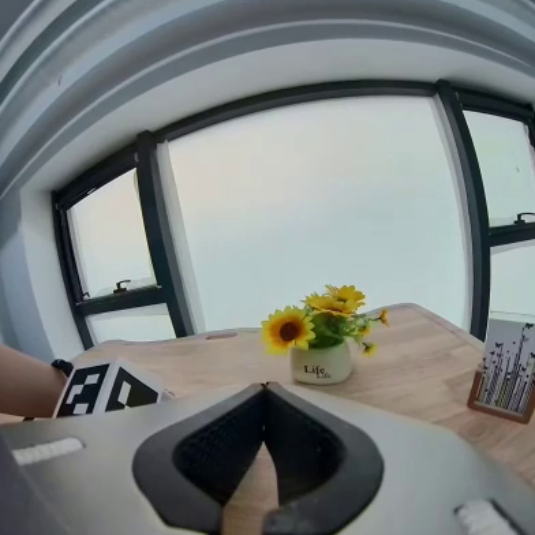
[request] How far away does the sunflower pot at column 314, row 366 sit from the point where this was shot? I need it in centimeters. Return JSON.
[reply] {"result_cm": 37}
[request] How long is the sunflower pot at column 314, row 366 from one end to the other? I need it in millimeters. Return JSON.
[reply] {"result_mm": 120}
